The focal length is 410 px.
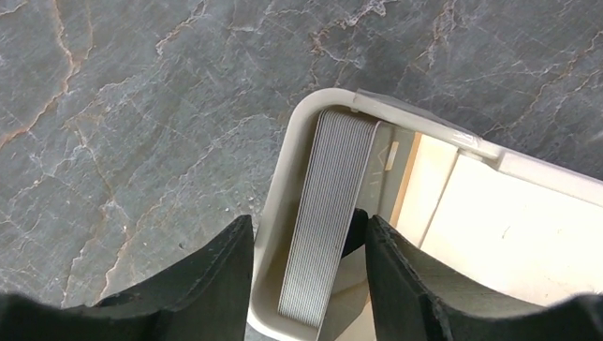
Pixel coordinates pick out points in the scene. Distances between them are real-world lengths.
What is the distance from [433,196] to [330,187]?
0.075 meters

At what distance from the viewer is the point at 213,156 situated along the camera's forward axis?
21.4 cm

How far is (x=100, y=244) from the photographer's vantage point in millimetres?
238

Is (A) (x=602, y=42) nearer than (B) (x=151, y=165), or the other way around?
(A) (x=602, y=42)

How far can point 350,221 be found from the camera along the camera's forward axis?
13.9 cm

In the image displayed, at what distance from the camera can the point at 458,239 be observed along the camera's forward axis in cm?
19.4

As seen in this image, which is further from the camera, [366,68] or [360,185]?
[366,68]

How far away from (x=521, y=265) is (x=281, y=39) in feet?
0.522

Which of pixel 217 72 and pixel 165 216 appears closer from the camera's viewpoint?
pixel 217 72

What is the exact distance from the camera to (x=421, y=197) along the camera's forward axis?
0.194 metres

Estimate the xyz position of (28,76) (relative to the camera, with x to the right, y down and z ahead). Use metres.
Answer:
(-0.149, -0.051, 0.225)

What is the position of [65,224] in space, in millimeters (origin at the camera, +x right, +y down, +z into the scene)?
(-138, 32, 239)

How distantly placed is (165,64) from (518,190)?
0.184 meters

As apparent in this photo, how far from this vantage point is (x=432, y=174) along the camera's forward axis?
0.626 feet

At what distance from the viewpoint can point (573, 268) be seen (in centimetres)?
18.7

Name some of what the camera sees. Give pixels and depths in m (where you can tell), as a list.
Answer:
- white tray [574,186]
- credit cards [326,205]: 0.141 m

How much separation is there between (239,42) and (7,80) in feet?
0.445

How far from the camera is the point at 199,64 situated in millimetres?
206
